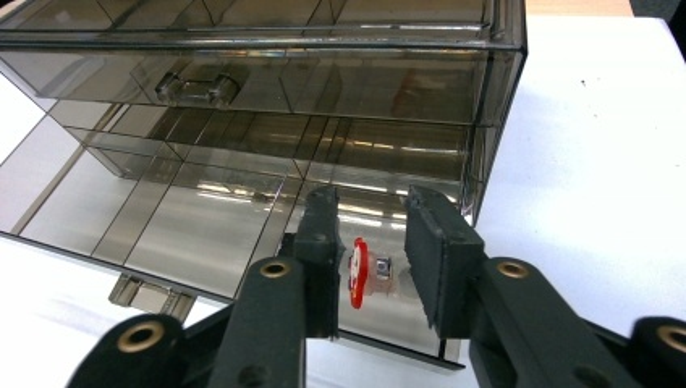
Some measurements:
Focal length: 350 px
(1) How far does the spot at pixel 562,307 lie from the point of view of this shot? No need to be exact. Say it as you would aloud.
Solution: six centimetres
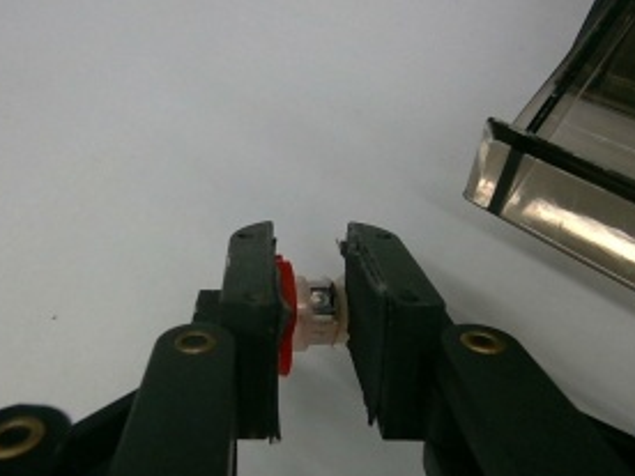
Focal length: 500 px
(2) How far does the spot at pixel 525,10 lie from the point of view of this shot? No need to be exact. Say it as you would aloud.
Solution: eighteen centimetres
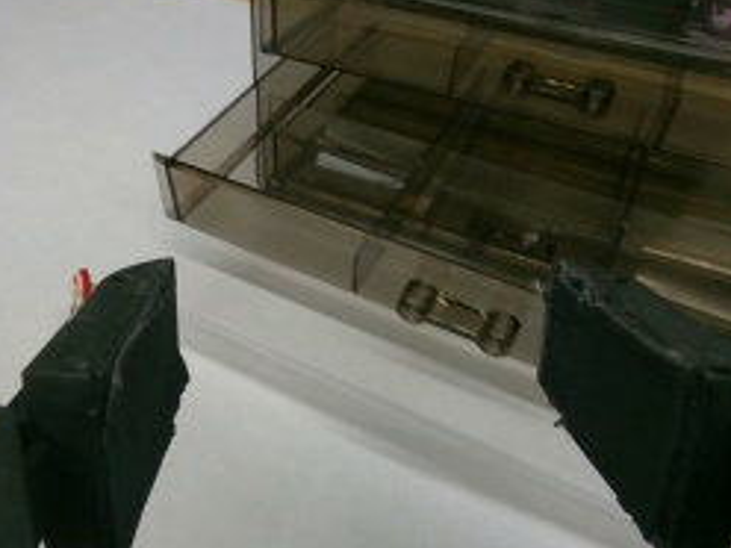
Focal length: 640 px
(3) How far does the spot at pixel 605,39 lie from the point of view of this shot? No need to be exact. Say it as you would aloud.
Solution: twenty centimetres
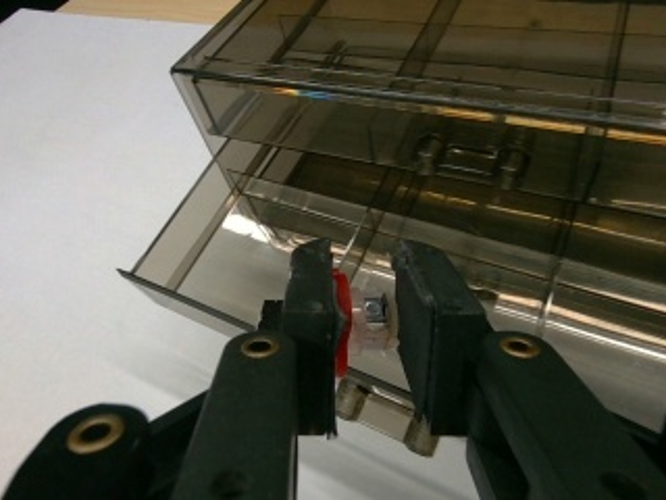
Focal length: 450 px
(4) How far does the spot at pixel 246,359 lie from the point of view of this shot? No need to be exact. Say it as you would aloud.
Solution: seven centimetres
